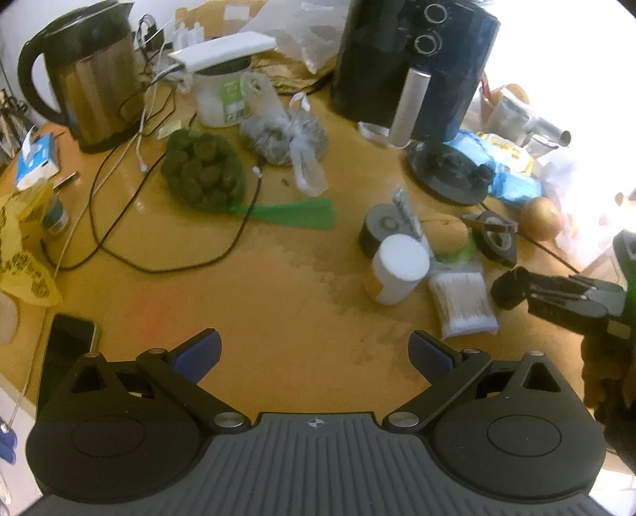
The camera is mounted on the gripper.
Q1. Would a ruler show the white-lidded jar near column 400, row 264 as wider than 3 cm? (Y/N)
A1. Y

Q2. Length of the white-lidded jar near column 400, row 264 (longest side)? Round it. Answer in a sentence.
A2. The estimate for the length of the white-lidded jar near column 400, row 264 is 7 cm.

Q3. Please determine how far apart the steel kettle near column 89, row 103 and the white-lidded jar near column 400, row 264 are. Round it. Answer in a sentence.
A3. The vector from the steel kettle near column 89, row 103 to the white-lidded jar near column 400, row 264 has a length of 48 cm.

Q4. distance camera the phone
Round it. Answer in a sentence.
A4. The z-distance from the camera to the phone is 22 cm.

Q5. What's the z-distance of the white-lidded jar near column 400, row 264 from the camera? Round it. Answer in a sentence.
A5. In this image, the depth of the white-lidded jar near column 400, row 264 is roughly 25 cm.

